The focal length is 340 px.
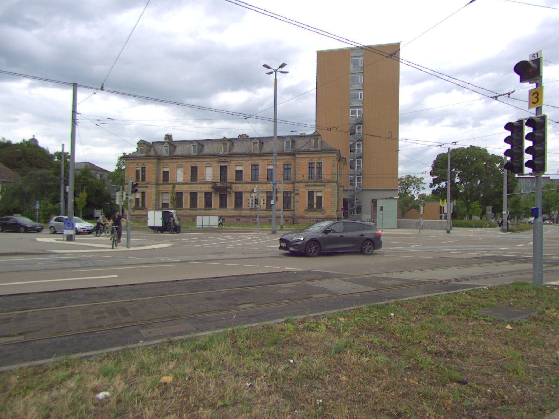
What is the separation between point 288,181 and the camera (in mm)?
52824

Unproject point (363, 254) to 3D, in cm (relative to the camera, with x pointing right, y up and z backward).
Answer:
(331, -171, -1383)

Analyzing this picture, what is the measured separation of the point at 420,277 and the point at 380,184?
70456 millimetres

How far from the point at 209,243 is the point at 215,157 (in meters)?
39.3

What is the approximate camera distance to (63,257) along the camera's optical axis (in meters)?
11.3

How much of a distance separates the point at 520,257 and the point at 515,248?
517cm

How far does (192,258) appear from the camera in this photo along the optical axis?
1190 cm

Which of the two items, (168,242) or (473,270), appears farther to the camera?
(168,242)

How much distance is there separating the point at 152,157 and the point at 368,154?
4559cm

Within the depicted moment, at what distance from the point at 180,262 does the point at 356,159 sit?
71.1m

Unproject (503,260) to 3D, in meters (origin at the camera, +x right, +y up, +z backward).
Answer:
(7.97, -1.76, -12.66)

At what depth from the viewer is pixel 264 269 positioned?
9.06 meters

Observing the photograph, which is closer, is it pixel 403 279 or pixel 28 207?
pixel 403 279

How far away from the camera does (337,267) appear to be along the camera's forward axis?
9.99 m

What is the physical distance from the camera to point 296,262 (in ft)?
35.6

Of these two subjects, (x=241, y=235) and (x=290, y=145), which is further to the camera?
(x=290, y=145)

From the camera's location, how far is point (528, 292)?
22.1 feet

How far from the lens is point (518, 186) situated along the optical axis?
59418 mm

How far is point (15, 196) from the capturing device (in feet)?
182

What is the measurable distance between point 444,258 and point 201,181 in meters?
47.1

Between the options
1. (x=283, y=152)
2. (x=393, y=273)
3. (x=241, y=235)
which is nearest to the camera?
(x=393, y=273)

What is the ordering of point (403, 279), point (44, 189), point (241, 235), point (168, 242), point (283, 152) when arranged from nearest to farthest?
point (403, 279) < point (168, 242) < point (241, 235) < point (283, 152) < point (44, 189)

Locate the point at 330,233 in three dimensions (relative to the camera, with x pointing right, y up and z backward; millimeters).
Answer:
(2071, -945, -14119)
